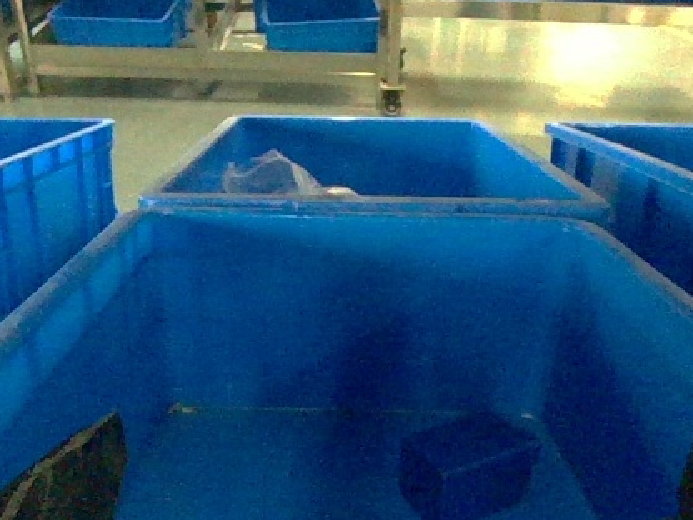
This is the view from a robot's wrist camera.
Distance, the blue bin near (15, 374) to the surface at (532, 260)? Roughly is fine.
approximately 33cm
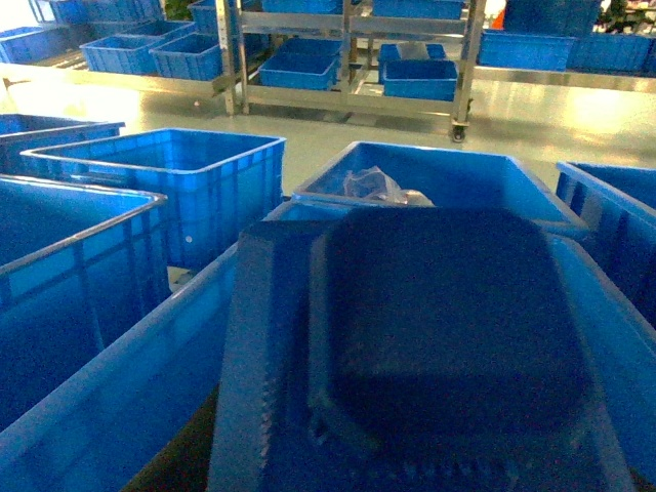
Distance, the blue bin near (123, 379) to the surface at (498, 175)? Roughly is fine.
approximately 81cm
